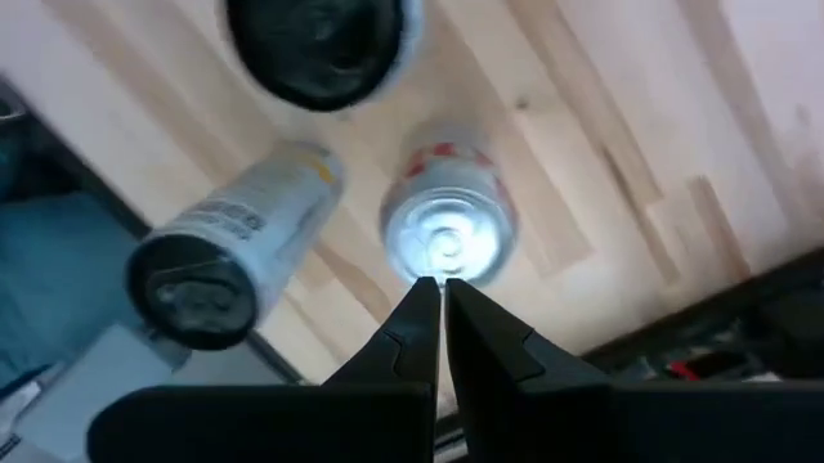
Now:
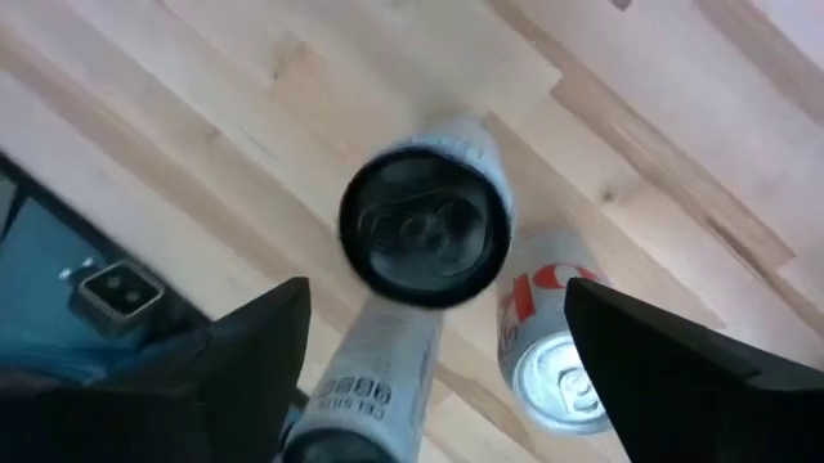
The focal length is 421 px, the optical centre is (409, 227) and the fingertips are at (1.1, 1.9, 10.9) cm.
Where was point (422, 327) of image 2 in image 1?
[313, 186]
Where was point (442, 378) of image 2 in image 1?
[325, 259]
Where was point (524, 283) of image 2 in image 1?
[420, 152]
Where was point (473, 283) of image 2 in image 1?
[355, 92]
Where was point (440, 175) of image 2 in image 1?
out of view
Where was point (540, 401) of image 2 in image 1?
[408, 255]
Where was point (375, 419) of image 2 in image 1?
[238, 237]
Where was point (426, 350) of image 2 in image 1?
[312, 207]
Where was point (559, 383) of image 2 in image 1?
[429, 240]
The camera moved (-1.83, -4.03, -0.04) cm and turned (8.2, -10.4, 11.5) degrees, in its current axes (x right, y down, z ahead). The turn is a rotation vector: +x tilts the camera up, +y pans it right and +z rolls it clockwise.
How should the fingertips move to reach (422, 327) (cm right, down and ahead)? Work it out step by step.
Same point in image 1: (313, 186)
Lens distortion: small
Without the rotation = (313, 186) rotated by (-8.2, 10.4, -11.5) degrees = (391, 258)
Shift in y = 258 - 327 = -69 px
Pixels from centre = 258 - 227 = 31 px
Depth = (focal length × move down - pixels from centre × move ahead) / shift = (421 × (-4.03) - 31 × (-0.04)) / (-69) = (-1696.63 - (-1.24)) / (-69) = -1695.39 / (-69) = 24.6 cm
Right of the camera = (x - centre x) × depth / focal length = (422 - 409) × 24.6 / 421 = 0.8 cm
Down from the camera = (y - centre y) × depth / focal length = (327 - 227) × 24.6 / 421 = 5.8 cm
From the fingertips = (right, down, depth) - fingertips = (0.8, 5.8, 24.6) - (1.1, 1.9, 10.9) = (-0.3, 3.9, 13.7) cm
Between the fingers? no
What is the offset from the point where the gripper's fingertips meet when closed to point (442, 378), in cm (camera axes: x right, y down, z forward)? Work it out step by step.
Same point in image 1: (325, 259)
Lens distortion: small
Without the rotation = (325, 259) rotated by (-8.2, 10.4, -11.5) degrees = (415, 328)
Shift in y = 328 - 378 = -50 px
Pixels from centre = 328 - 227 = 101 px
Depth = (focal length × move down - pixels from centre × move ahead) / shift = (421 × (-4.03) - 101 × (-0.04)) / (-50) = (-1696.63 - (-4.04)) / (-50) = -1692.59 / (-50) = 33.9 cm
Right of the camera = (x - centre x) × depth / focal length = (442 - 409) × 33.9 / 421 = 2.7 cm
Down from the camera = (y - centre y) × depth / focal length = (378 - 227) × 33.9 / 421 = 12.2 cm
From the fingertips = (right, down, depth) - fingertips = (2.7, 12.2, 33.9) - (1.1, 1.9, 10.9) = (1.6, 10.3, 23.0) cm
Between the fingers? no
